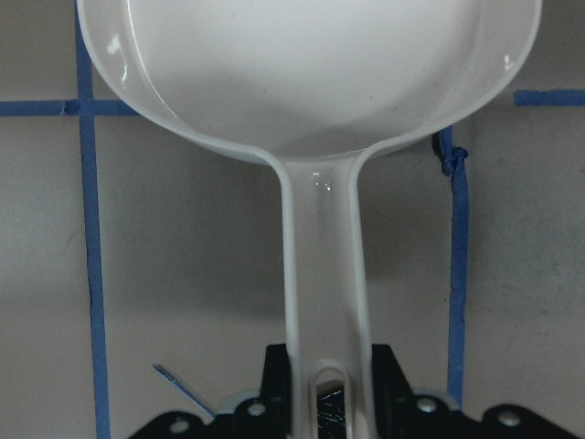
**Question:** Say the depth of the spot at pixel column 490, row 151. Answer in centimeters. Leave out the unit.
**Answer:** 26.0

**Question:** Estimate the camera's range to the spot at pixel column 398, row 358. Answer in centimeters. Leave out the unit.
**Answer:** 27.5

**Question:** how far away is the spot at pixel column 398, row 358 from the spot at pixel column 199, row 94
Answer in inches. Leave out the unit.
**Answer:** 7.9

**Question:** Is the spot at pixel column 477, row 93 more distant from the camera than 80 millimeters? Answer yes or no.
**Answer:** yes

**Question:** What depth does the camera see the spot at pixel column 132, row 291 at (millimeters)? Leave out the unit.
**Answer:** 284

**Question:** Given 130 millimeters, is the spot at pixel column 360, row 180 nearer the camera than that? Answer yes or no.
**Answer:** no

